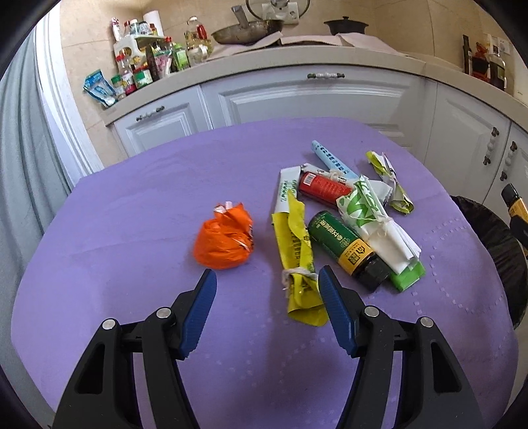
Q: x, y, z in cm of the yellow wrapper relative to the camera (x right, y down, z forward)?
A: (2.0, 2.5, 13.0)
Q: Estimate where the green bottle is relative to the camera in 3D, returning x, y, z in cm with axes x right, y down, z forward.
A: (5.3, 1.7, 12.7)
